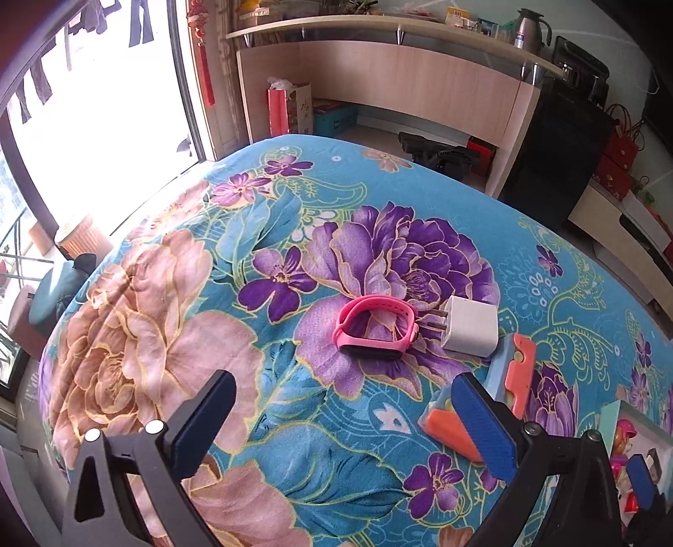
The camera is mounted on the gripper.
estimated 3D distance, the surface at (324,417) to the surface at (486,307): 15.1 cm
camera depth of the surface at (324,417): 16.1 cm
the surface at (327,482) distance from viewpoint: 13.6 cm
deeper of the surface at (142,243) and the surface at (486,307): The surface at (142,243)
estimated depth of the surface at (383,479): 13.8 cm
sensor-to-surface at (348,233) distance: 25.4 cm
